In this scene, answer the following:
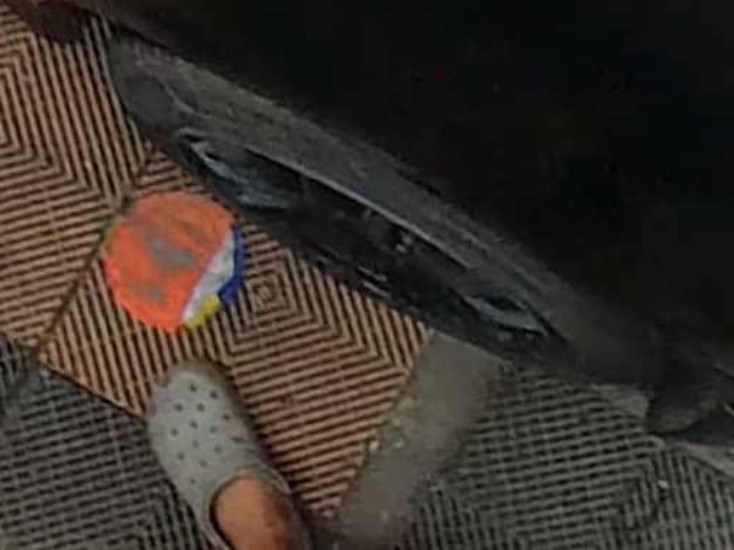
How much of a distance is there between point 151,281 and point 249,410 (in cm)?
19.6

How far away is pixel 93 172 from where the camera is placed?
1220 mm

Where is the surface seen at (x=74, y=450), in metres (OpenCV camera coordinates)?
(-0.347, 0.209, 1.187)

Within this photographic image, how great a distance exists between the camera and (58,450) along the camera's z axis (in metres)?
1.185

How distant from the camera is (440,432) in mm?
1249

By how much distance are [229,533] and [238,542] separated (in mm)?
26

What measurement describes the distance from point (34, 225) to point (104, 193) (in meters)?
0.094

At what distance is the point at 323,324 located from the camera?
123.9cm

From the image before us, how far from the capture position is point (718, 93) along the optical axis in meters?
0.634

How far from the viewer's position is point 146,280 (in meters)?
1.211

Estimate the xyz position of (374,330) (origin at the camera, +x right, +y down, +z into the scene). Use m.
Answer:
(0.009, 0.069, 1.248)

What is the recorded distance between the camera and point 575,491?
1263mm

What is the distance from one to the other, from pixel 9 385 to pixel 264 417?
306 mm

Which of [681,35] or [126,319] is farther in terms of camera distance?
[126,319]

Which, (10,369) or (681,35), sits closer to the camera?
(681,35)

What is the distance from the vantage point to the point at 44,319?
1.198m

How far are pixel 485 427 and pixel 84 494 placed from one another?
0.491 m

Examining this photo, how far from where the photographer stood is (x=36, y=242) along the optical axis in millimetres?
1209

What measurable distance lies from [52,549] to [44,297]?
29.8cm

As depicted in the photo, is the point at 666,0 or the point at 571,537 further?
the point at 571,537

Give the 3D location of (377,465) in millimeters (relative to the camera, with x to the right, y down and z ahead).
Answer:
(12, 232, 1236)
